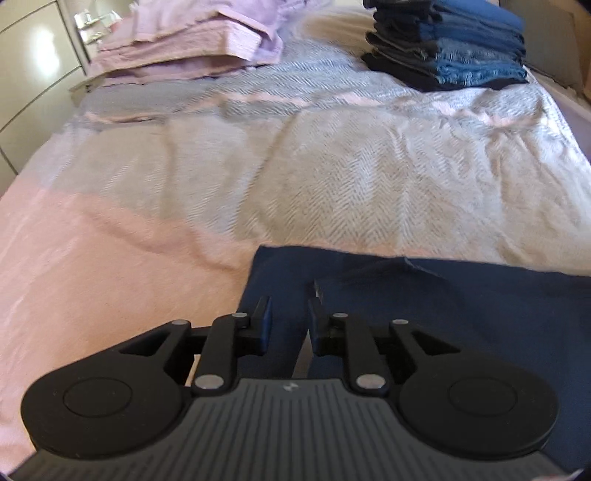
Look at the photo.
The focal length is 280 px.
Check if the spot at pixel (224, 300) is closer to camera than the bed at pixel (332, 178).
yes
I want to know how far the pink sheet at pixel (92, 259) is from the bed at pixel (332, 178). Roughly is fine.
roughly 28 cm
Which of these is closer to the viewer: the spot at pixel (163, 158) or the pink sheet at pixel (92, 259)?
the pink sheet at pixel (92, 259)
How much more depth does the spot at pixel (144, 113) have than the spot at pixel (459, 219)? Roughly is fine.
roughly 31 cm
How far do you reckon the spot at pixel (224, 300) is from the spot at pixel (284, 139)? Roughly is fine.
roughly 20 cm
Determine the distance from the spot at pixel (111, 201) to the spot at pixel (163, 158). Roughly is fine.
roughly 10 cm
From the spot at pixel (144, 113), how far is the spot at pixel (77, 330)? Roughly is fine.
roughly 49 cm
